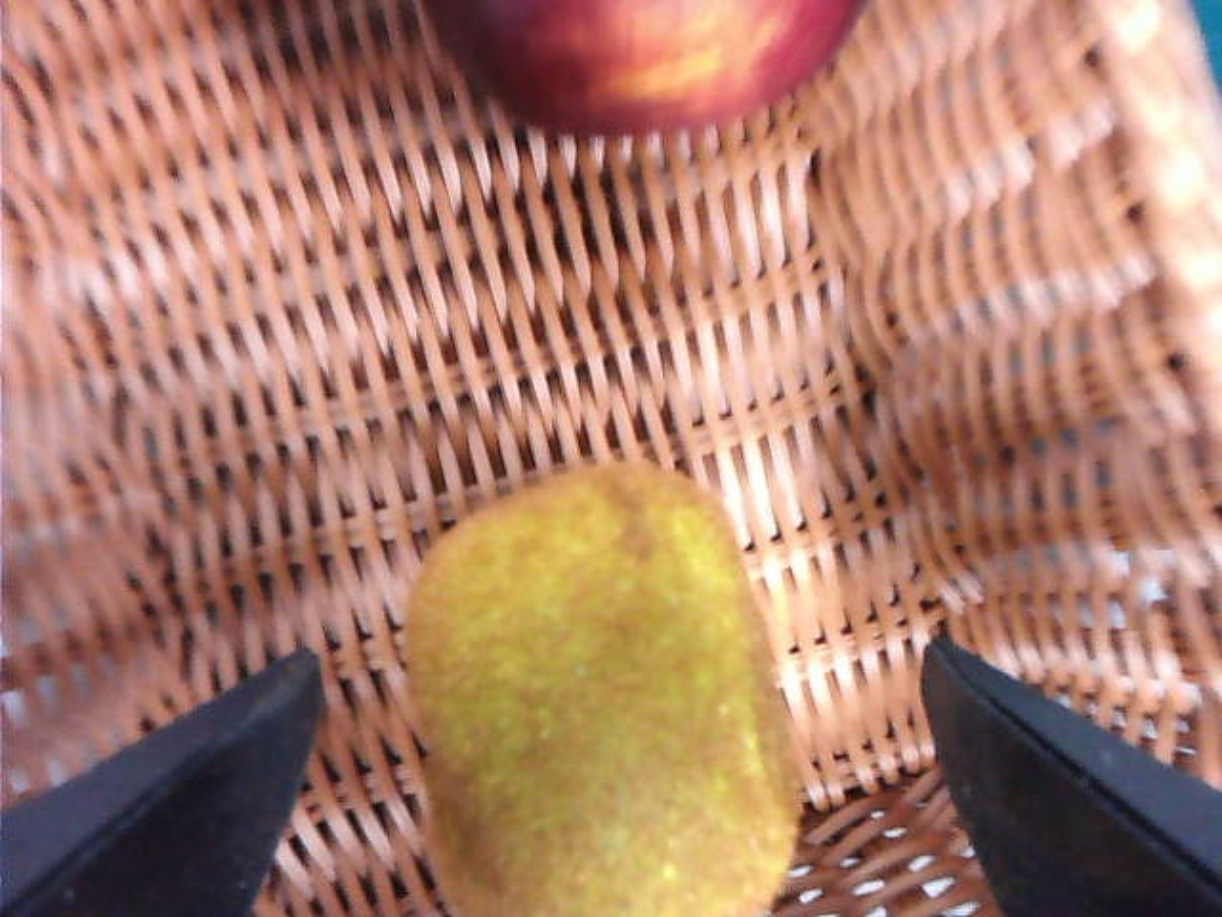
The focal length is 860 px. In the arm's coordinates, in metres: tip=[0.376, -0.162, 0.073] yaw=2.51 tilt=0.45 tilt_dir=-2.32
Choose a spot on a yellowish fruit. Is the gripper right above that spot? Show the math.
Yellowish fruit: pixel (602, 698)
Going straight down, the gripper lands at: (632, 668)
Gap right in the picture ≈ -0.005 m
Gap up in the picture ≈ -0.002 m
Picture right, in the arm's axes = (cos(yaw), sin(yaw)) = (cos(2.51), sin(2.51)) = (-0.807, 0.590)
Picture up, in the arm's axes = (-sin(yaw), cos(yaw)) = (-0.590, -0.807)
Move = gap right × picture right + gap up × picture up = -0.005 × (-0.807, 0.590) + (-0.002) × (-0.590, -0.807) = (0.005, -0.001) m
Target = tip + move = (0.376, -0.162) + (0.005, -0.001) = (0.381, -0.163) m
Distance to move = √(0.005² + (-0.001)²) = 0.005 m
Lined up (within 0.02 m)? 0.005 < 0.02, so yes
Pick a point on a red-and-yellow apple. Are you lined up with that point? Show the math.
Red-and-yellow apple: pixel (642, 48)
Going straight down, the gripper lands at: (632, 668)
Gap right in the picture ≈ 0.002 m
Gap up in the picture ≈ 0.084 m
Picture right, in the arm's axes = (cos(yaw), sin(yaw)) = (cos(2.51), sin(2.51)) = (-0.807, 0.590)
Picture up, in the arm's axes = (-sin(yaw), cos(yaw)) = (-0.590, -0.807)
Move = gap right × picture right + gap up × picture up = 0.002 × (-0.807, 0.590) + 0.084 × (-0.590, -0.807) = (-0.051, -0.067) m
Target = tip + move = (0.376, -0.162) + (-0.051, -0.067) = (0.325, -0.229) m
Distance to move = √((-0.051)² + (-0.067)²) = 0.084 m
Lined up (within 0.02 m)? 0.084 ≥ 0.02, so no
